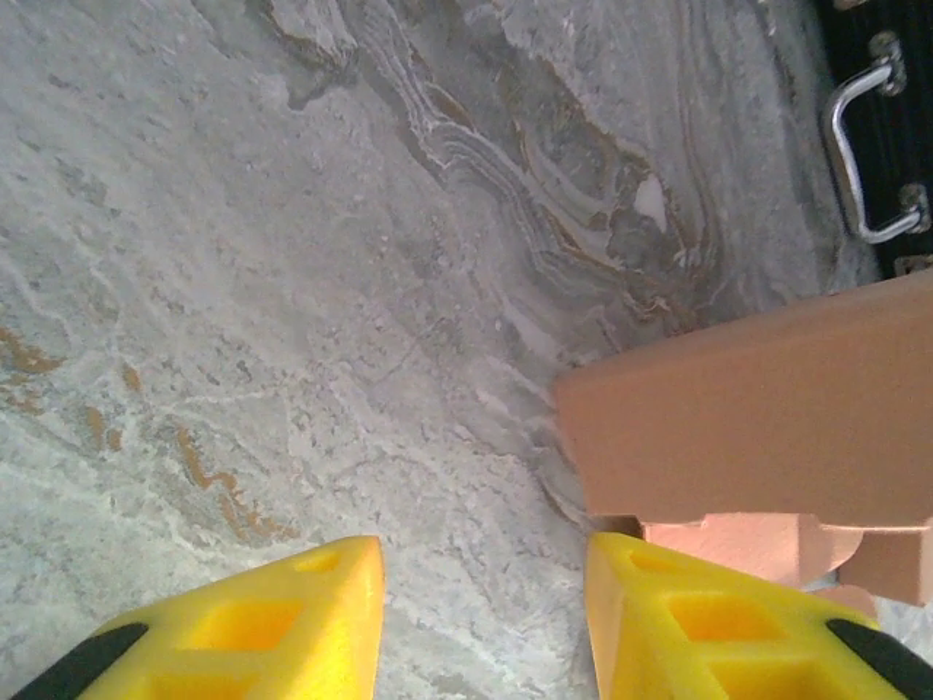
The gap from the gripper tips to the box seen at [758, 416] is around 8 centimetres.
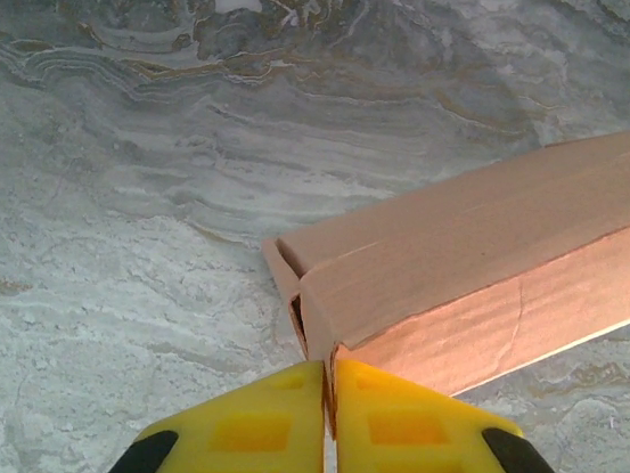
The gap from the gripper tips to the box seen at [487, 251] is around 5 centimetres.
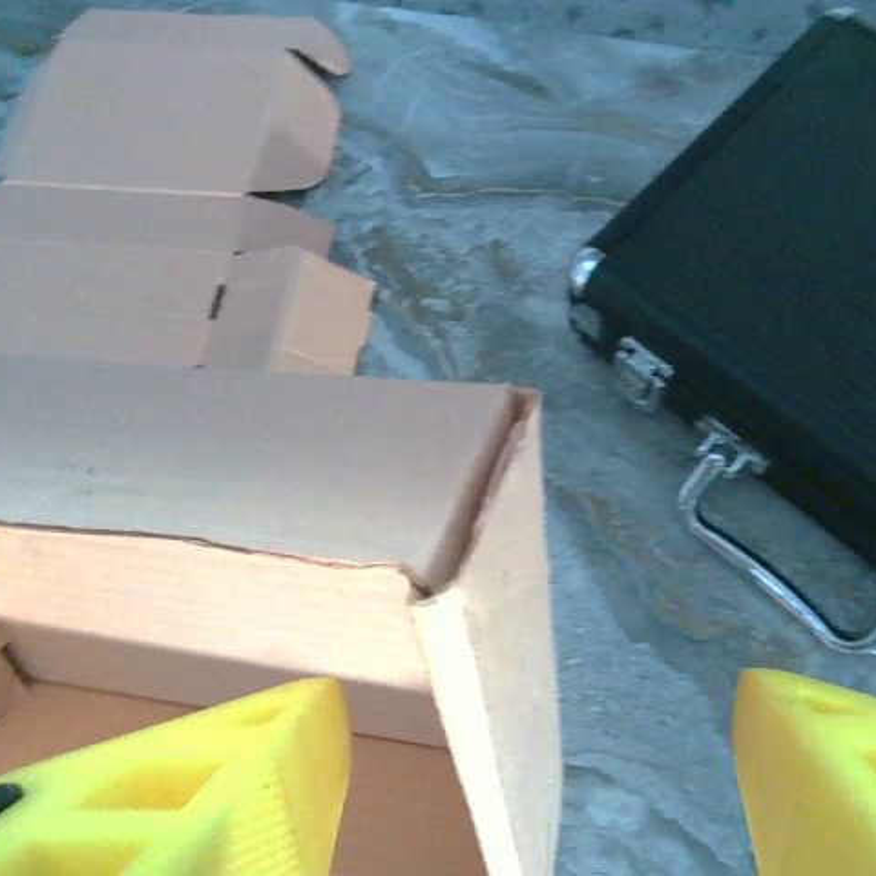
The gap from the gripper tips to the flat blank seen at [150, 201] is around 39 centimetres.
